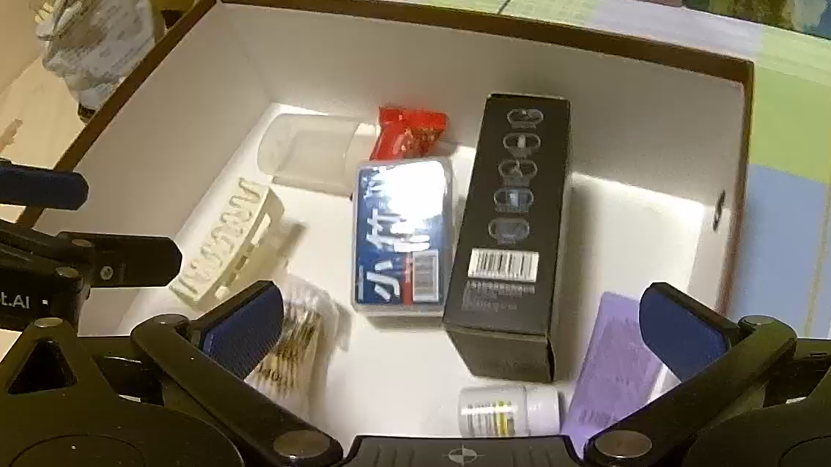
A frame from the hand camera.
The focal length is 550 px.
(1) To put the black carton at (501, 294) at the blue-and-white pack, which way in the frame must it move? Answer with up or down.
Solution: up
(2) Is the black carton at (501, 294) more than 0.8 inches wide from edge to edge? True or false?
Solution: true
